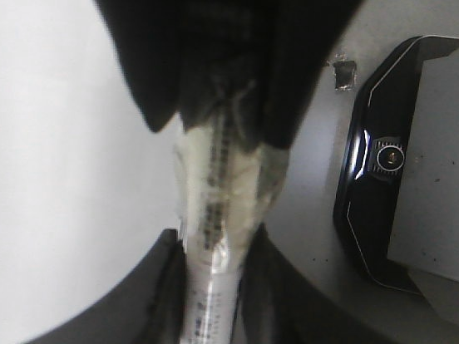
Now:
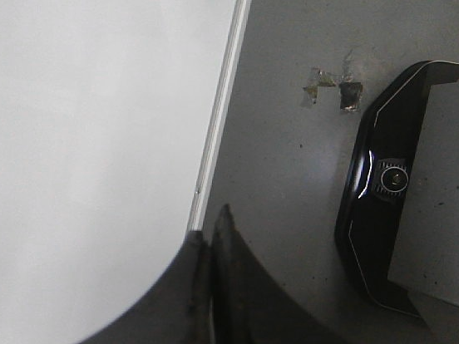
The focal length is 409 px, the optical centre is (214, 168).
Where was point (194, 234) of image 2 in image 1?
on the gripper
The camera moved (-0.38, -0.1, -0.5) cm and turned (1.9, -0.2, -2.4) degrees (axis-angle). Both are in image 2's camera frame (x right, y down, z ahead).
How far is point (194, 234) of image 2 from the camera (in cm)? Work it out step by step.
Match in image 1: it moves with the camera, so can't triangulate
Depth by eye ≈ 10.9 cm
